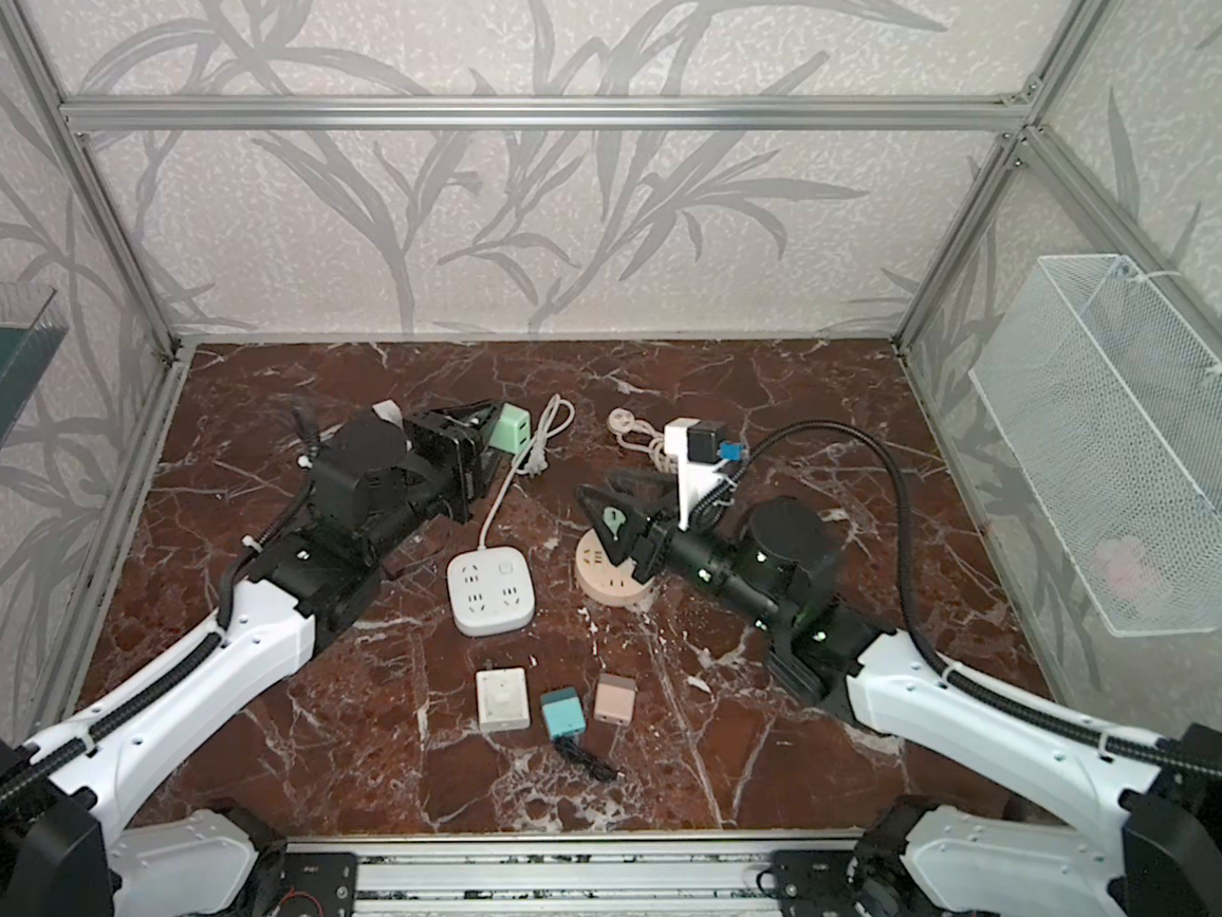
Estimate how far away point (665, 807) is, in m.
0.807
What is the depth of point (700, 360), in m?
1.225
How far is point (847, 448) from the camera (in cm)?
110.8
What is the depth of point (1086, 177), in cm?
90.0
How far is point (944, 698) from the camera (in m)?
0.527
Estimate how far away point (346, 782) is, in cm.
82.5
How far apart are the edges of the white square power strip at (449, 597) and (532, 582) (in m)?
0.101
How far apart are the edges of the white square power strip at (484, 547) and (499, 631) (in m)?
0.103
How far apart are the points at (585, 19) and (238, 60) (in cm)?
41.6
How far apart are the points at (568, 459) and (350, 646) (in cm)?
38.6
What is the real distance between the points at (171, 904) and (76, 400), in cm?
69.1
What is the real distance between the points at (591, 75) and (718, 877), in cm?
90.8
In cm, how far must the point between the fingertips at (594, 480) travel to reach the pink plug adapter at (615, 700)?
27.8
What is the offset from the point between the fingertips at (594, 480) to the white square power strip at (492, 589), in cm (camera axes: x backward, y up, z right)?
-18.1, -14.8, -10.2
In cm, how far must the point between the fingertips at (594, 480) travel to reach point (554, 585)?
26.4
